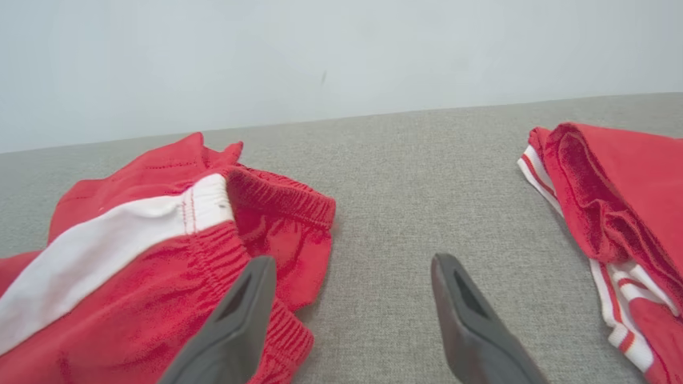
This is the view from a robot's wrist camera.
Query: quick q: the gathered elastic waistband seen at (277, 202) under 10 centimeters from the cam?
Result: no
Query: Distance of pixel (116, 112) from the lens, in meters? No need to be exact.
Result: 0.64
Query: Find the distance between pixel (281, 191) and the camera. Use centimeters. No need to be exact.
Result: 21
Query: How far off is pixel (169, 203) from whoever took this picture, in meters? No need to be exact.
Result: 0.16
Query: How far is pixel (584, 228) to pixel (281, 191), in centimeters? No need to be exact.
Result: 16
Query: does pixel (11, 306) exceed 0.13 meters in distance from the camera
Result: yes
